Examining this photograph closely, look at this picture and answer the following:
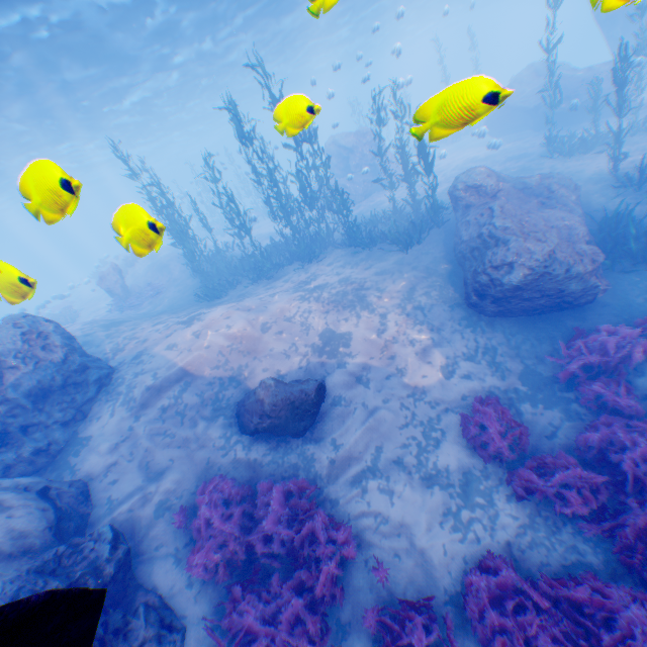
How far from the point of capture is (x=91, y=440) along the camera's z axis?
8414mm

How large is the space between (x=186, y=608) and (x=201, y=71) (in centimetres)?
3377

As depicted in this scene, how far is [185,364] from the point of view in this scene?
9812mm

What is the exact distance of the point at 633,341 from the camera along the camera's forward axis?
24.2ft

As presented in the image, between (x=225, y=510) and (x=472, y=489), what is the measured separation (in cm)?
507

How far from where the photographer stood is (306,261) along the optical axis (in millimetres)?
15758

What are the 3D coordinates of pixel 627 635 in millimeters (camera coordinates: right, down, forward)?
(3775, 3875, 4020)

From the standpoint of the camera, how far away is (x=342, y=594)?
18.6 feet

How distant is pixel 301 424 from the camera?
309 inches

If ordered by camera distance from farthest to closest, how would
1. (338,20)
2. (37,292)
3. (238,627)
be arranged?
(37,292) → (338,20) → (238,627)

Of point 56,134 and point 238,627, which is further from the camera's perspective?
point 56,134

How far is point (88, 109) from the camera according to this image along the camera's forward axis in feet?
79.8

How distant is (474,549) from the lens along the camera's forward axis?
5699 mm

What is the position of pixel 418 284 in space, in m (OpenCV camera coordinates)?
(3.17, -1.31, 10.86)

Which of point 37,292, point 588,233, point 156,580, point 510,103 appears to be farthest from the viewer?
point 37,292

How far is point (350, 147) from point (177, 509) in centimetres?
2408

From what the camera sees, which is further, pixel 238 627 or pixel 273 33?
pixel 273 33

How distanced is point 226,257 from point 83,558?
50.6ft

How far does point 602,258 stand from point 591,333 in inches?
92.9

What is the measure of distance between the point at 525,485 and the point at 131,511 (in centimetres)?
821

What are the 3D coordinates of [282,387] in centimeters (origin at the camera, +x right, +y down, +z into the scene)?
(-92, 144, 723)

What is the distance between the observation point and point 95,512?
7.18 metres

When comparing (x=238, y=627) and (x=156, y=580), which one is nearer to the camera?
(x=238, y=627)
